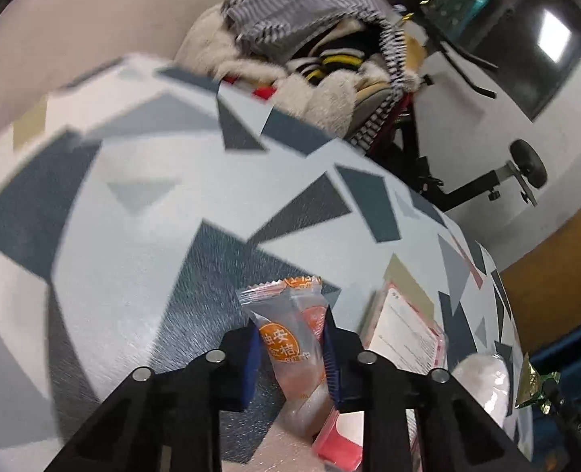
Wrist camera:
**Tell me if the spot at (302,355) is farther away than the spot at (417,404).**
yes

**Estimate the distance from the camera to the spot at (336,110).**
approximately 17.6 inches

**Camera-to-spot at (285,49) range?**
approximately 20.2 inches

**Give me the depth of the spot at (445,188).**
approximately 41.0 inches

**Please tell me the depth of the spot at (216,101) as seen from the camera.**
approximately 11.2 inches

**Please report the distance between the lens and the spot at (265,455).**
approximately 3.9 inches

